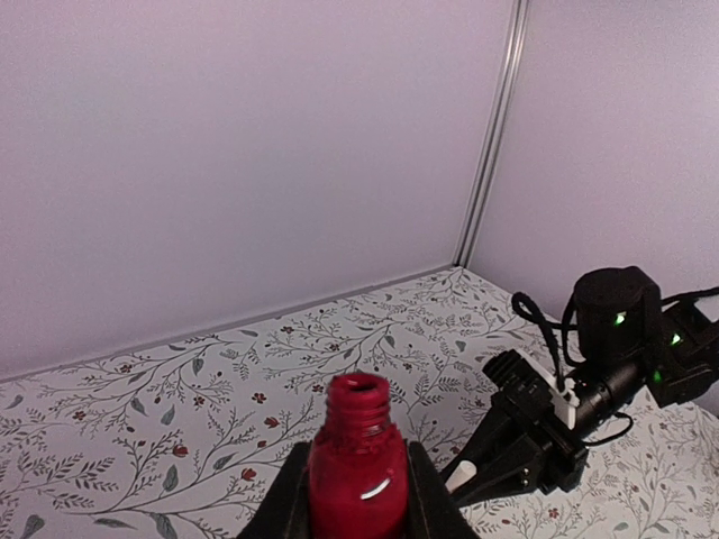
1. How far from the camera would you say the surface at (39, 190) is (centimetres)? Roughly is fine. Tell me briefly.
Looks like 31 centimeters.
2. does the surface at (526, 512) sit closer to the lens than the surface at (129, 285) does
Yes.
3. What distance separates the surface at (655, 213) from the camera (centimetres)? Roughly is fine. Tell me briefly.
Depth: 58 centimeters.
4. Less than 50 centimeters between the lens and the surface at (64, 465)?
Yes.
